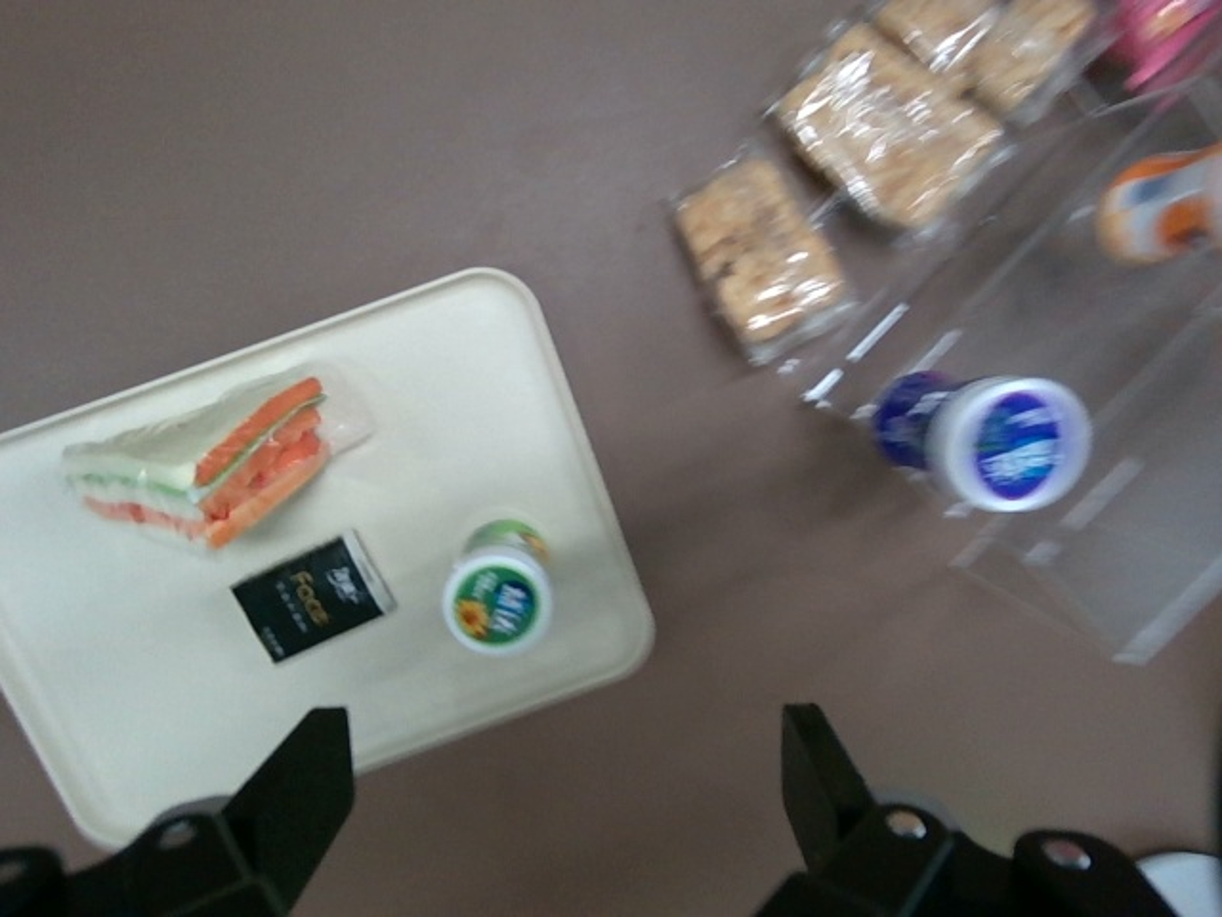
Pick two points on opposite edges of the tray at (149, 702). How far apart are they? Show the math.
Real size ≈ 27.2 cm
Edges: (222, 358), (368, 769)
Apparent size = sqrt((368 - 222)^2 + (769 - 358)^2) = 436 px
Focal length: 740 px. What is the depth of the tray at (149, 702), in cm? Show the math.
Depth = focal length * real size / apparent size = 740 * 27.2 / 436 = 46.2 cm
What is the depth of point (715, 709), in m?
0.489
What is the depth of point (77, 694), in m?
0.449
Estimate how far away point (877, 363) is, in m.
0.459
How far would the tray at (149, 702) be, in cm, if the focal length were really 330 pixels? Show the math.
Depth = focal length * real size / apparent size = 330 * 27.2 / 436 = 20.6 cm
